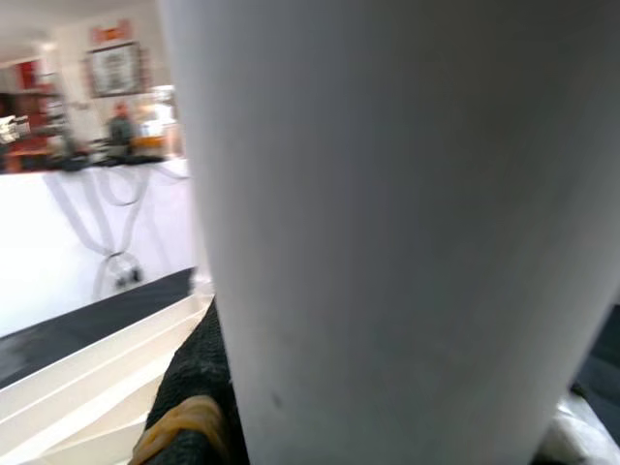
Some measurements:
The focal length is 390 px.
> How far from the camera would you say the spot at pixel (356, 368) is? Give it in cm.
5.6 cm
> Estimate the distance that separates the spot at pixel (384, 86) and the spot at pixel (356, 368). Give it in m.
0.038 m
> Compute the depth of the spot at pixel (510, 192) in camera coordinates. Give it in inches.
1.7 in
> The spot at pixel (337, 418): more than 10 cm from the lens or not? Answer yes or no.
no
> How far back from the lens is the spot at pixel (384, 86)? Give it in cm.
4.3 cm
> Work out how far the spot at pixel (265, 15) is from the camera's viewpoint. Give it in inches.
1.7 in
